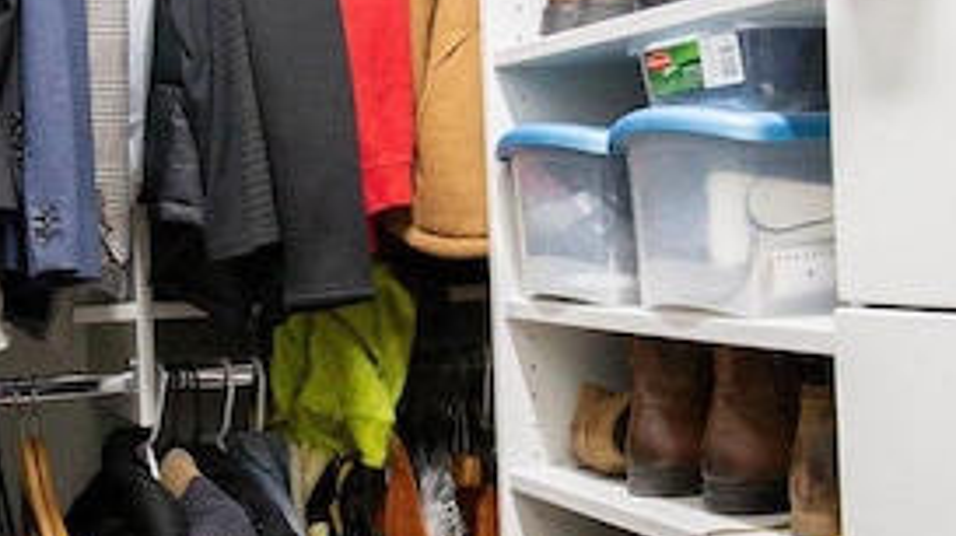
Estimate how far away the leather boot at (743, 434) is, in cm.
137.7
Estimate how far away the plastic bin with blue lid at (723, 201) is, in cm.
127.4
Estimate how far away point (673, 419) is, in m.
1.513
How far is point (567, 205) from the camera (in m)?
1.629
